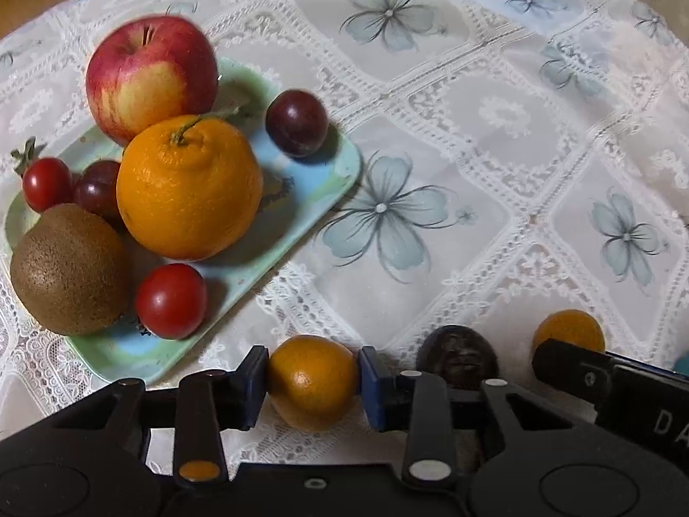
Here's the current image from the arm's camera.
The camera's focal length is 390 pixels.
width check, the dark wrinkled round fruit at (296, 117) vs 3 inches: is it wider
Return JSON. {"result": false}
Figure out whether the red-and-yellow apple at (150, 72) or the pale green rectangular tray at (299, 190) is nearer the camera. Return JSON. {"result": "red-and-yellow apple"}
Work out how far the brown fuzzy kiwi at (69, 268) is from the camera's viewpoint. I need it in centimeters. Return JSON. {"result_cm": 13.9}
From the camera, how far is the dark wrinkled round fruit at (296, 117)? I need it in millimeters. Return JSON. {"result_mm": 196}
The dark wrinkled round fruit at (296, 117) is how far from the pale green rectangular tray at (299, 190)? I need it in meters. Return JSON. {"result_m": 0.040}
